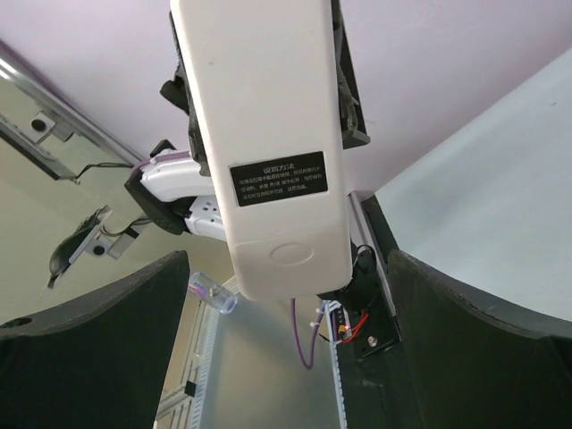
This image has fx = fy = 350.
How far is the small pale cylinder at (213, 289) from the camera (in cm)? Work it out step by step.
True span ≈ 5.4 cm
Edge pixels: (205, 302), (218, 283)
Apparent span = √((218 - 205)² + (302 - 283)²) = 23 px
Distance = focal length · true span / apparent span = 350 · 5.4 / 23 = 82.2 cm
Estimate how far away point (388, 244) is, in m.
0.633
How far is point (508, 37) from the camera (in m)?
0.631
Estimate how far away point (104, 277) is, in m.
0.940
